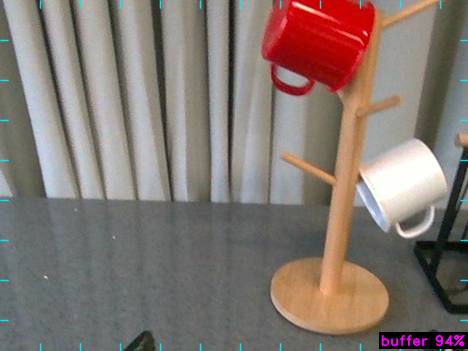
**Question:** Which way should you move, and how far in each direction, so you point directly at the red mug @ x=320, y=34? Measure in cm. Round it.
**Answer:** It needs 5cm to the right and 2cm up.

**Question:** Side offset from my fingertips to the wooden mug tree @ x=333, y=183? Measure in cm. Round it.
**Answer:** From here, 8cm to the right.

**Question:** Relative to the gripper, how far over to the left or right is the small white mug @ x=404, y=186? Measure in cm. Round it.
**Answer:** I'd say 15cm to the right.

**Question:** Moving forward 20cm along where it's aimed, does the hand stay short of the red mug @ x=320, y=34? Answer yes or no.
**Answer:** Yes.

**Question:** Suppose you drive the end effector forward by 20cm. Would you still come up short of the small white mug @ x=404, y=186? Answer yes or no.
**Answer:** Yes.

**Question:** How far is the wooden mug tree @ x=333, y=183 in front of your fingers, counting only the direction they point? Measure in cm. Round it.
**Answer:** 34cm or so.

